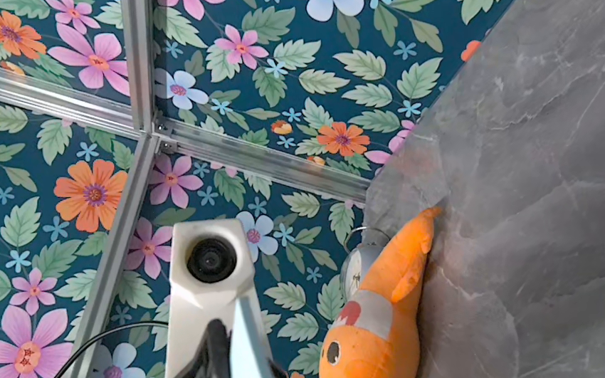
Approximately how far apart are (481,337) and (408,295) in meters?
0.106

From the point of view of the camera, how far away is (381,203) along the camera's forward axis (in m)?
0.732

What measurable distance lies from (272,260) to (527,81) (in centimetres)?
47.4

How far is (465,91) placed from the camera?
1.820 feet

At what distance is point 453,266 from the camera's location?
47.4cm

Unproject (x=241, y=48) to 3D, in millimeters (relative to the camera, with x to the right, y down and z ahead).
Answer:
(-79, -167, 659)

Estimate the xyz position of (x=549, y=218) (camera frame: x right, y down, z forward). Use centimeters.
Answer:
(18.5, 2.3, 36.1)

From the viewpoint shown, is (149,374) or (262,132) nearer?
(149,374)

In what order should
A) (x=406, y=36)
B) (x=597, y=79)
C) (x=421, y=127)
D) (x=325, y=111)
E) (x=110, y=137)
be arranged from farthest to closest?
(x=110, y=137) > (x=325, y=111) > (x=421, y=127) > (x=406, y=36) > (x=597, y=79)

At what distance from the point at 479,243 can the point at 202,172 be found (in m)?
0.499

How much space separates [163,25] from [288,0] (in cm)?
16.9

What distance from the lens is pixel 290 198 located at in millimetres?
845

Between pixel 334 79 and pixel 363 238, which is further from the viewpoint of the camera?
pixel 363 238

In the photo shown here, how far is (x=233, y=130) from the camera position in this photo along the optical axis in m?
0.798

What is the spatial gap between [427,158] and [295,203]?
29.3 centimetres

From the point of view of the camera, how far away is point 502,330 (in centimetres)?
37.4

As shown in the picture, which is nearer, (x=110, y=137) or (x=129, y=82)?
(x=129, y=82)

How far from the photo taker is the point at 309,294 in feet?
2.597

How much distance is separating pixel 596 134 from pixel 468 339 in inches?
7.24

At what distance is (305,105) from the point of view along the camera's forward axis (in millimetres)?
728

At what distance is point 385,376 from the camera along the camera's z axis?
43.9 centimetres

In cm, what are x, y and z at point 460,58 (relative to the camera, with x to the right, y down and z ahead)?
(19.4, -14.5, 61.4)

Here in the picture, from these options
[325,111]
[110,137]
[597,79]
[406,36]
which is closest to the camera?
[597,79]
